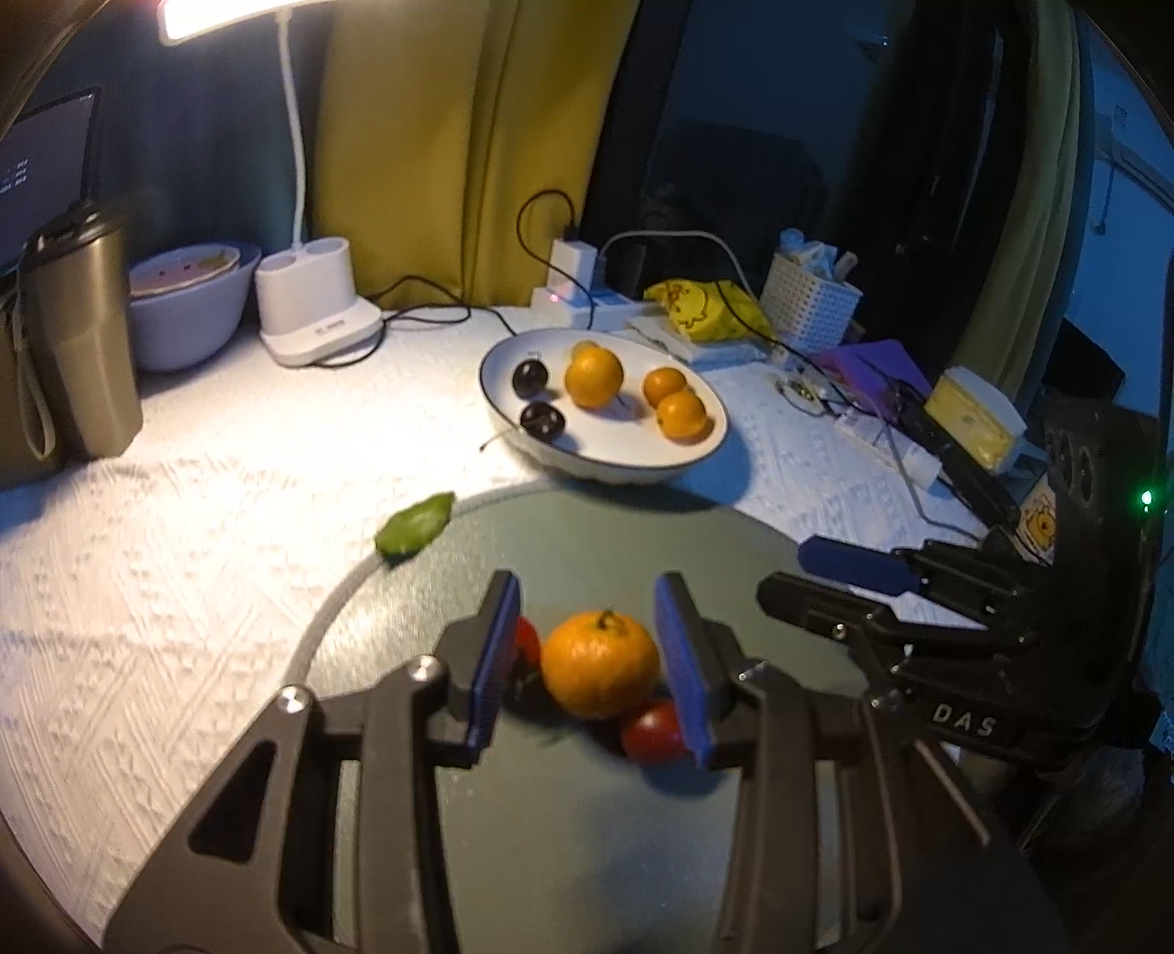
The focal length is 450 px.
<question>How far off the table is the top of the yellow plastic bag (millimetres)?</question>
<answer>71 mm.</answer>
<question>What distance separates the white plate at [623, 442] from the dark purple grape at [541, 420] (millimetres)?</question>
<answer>63 mm.</answer>
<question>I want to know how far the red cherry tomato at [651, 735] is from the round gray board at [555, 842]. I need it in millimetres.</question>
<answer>55 mm.</answer>
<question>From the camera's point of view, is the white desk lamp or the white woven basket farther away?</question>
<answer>The white woven basket.</answer>
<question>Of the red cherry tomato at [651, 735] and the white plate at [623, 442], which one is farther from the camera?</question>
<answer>The white plate.</answer>
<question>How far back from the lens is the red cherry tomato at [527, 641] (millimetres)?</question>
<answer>155 mm.</answer>
